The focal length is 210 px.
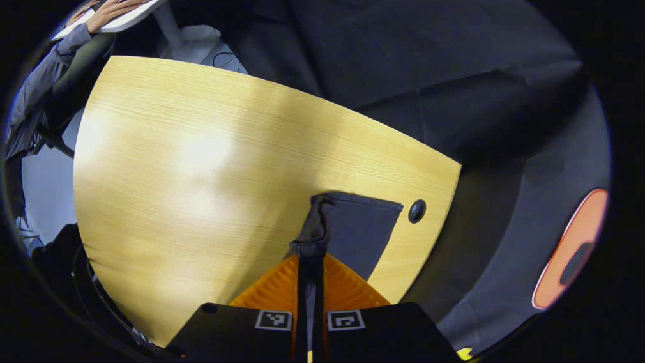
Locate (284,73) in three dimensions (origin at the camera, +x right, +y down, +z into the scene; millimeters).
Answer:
(-168, -550, 794)

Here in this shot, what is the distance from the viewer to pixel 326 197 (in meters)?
0.319

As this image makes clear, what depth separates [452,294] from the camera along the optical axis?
0.379 metres

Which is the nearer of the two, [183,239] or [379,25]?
[183,239]

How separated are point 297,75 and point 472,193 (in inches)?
32.51

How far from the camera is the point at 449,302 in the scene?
37.3cm

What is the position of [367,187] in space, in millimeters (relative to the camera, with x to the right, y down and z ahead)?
(77, 12, 344)

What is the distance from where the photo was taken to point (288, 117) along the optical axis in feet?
0.896

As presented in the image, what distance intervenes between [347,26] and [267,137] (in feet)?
1.683

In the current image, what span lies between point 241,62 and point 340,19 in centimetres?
57.0

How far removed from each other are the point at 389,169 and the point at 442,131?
38.5cm

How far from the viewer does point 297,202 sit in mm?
311

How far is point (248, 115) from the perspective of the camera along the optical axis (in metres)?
0.252

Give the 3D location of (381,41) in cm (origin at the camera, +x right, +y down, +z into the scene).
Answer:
(17.6, -45.1, 44.0)

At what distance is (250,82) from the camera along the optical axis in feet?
0.795

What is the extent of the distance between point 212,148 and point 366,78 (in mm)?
573

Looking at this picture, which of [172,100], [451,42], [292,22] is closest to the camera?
[172,100]

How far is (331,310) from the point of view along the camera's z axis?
0.251 ft

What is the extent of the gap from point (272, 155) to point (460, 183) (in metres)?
0.486

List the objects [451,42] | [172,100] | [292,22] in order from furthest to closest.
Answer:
[292,22] > [451,42] > [172,100]

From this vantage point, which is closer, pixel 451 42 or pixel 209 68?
pixel 209 68

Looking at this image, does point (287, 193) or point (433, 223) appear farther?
point (433, 223)

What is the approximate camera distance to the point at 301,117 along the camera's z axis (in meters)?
0.280
